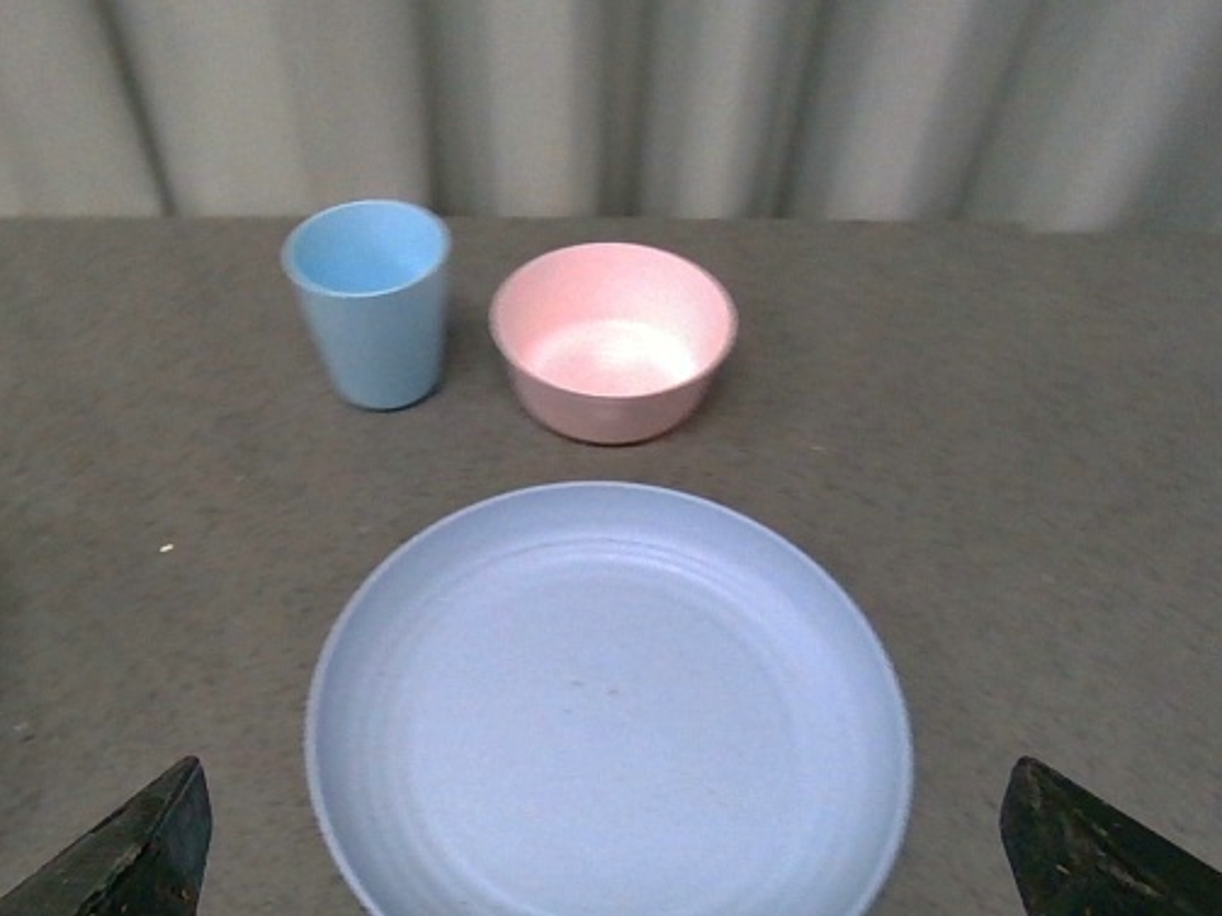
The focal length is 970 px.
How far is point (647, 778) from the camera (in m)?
0.367
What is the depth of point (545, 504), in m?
0.427
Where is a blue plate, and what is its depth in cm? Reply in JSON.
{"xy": [608, 744], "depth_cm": 37.6}
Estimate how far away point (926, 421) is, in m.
0.493
